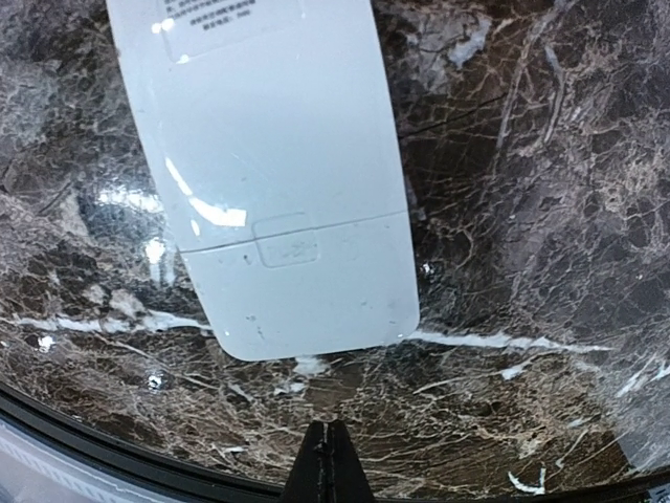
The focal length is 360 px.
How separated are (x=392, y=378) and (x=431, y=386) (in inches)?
0.61

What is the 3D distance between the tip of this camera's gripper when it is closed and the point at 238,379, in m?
0.043

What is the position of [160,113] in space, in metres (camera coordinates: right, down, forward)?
(-0.035, -0.029, 0.066)

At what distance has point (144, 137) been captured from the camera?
0.068 metres

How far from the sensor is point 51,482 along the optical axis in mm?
201

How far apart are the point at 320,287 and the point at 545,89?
77 mm

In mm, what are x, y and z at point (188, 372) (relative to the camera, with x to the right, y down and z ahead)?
(-51, 45, 122)

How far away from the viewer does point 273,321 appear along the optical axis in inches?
3.42

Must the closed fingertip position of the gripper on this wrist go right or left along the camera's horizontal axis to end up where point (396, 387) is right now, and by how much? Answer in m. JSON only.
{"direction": "right", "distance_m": 0.025}

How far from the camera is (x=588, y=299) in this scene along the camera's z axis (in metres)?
0.100

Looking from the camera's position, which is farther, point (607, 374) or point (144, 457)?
point (144, 457)

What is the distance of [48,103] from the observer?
0.081 m

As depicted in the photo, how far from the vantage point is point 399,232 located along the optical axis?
0.076 metres

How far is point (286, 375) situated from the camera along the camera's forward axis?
0.119 metres

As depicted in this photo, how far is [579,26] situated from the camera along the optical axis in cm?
6.5

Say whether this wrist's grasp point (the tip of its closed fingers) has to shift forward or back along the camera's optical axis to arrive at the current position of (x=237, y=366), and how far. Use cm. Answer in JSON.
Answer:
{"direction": "forward", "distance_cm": 2.5}

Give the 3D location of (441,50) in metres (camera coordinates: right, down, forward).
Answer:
(0.028, -0.048, 0.073)

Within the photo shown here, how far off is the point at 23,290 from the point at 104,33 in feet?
0.355

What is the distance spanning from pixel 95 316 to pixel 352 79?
0.119 metres

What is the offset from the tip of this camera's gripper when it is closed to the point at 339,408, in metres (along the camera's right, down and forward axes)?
(0.005, 0.006, 0.032)

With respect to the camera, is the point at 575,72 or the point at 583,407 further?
the point at 583,407

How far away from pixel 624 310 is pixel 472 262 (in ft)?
0.242

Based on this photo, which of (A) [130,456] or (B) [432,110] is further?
(A) [130,456]

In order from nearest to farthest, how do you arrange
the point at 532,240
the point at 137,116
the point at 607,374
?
the point at 137,116, the point at 532,240, the point at 607,374

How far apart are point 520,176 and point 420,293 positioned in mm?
44

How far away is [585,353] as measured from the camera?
0.364ft

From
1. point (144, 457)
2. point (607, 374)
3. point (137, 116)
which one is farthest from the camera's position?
point (144, 457)
